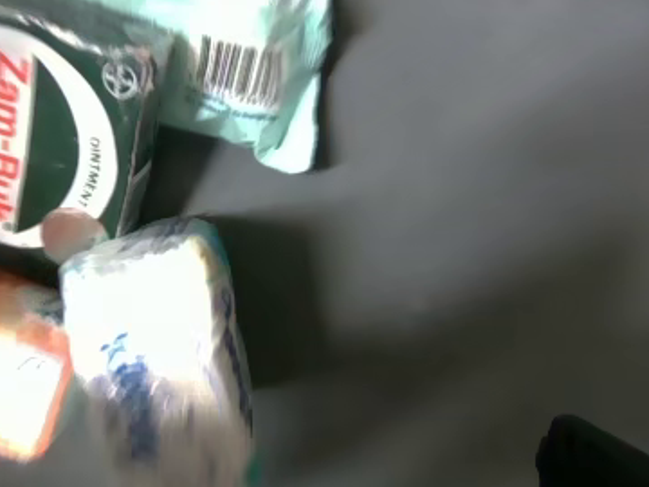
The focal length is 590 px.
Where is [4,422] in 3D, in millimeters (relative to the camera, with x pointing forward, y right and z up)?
(119, -69, -39)

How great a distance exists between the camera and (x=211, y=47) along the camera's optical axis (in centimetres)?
13.8

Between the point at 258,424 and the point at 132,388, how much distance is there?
88 millimetres

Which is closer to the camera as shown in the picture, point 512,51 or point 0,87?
point 0,87

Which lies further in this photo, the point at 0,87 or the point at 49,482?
the point at 49,482

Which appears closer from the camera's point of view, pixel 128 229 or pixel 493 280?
pixel 128 229

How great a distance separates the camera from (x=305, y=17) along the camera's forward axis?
5.83 inches

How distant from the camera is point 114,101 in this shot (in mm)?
124

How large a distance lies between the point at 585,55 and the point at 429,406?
0.117 meters

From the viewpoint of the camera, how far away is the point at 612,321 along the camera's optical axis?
195 millimetres

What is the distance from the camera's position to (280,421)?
0.183 m

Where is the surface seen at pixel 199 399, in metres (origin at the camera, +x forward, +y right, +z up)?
(0.104, -0.023, -0.028)

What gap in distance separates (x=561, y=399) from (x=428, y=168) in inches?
3.36

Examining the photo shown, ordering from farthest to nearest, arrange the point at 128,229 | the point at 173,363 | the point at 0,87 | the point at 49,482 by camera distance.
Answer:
1. the point at 49,482
2. the point at 128,229
3. the point at 0,87
4. the point at 173,363

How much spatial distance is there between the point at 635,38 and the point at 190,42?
0.440 feet

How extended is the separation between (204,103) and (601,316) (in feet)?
0.456

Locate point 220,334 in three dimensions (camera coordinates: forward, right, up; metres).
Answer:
(0.106, -0.019, -0.017)

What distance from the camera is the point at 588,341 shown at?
19.5 cm

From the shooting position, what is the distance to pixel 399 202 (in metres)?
0.182

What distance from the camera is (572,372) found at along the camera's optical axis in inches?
7.68

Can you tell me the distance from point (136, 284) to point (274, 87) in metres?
0.069

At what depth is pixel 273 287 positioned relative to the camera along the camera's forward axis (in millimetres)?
179

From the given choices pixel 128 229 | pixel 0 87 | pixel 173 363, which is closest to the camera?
pixel 173 363
